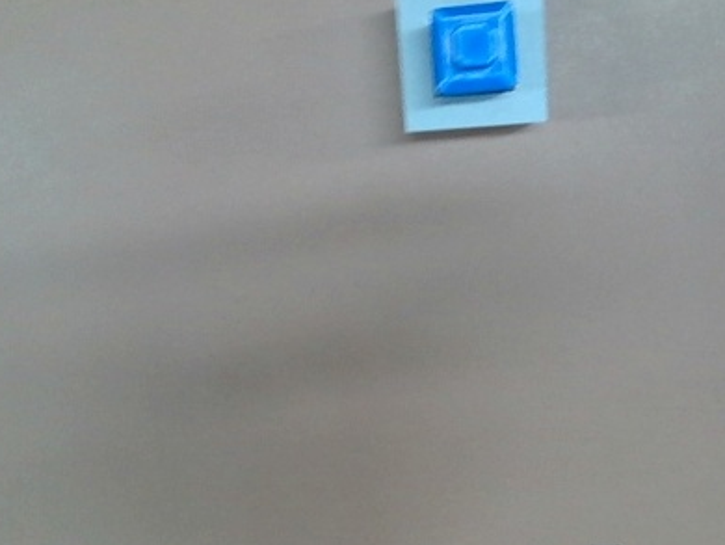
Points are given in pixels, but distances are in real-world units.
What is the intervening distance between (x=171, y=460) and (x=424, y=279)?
10.47 inches

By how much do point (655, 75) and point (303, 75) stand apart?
0.257 m

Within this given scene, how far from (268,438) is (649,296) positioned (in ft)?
1.081

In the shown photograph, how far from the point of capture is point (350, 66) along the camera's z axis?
53.5 centimetres

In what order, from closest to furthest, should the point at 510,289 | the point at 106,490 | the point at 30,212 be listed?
the point at 510,289 < the point at 30,212 < the point at 106,490

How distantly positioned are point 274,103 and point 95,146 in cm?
14.4

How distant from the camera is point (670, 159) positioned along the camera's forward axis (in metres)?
0.517

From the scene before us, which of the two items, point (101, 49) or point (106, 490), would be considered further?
point (106, 490)

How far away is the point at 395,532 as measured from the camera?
604mm

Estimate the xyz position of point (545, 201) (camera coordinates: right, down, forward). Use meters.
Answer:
(0.139, -0.053, 0.535)

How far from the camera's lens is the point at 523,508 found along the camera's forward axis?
1.920 feet

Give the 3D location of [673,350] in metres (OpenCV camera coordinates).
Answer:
(0.246, 0.062, 0.543)

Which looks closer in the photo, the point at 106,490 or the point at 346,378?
the point at 346,378

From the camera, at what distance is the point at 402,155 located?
54.2cm

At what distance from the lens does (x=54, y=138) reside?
22.67 inches

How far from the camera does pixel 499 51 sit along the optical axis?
1.288 feet

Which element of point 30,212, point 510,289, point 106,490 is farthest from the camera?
point 106,490

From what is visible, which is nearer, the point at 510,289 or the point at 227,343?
the point at 510,289

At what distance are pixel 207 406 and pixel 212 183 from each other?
0.184 metres

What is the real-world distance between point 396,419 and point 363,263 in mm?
132

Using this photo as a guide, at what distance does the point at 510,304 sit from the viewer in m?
0.554

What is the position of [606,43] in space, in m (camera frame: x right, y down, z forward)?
(0.177, -0.165, 0.508)

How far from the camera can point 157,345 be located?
59.8cm
